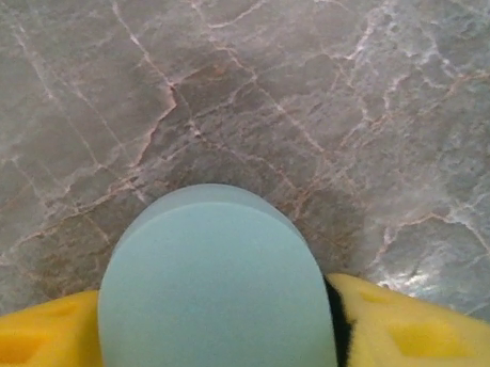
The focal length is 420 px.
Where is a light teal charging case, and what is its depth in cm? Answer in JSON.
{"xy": [215, 307], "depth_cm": 6.9}
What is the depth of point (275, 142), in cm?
9.2
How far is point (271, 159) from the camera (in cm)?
9.3
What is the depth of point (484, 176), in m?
0.094
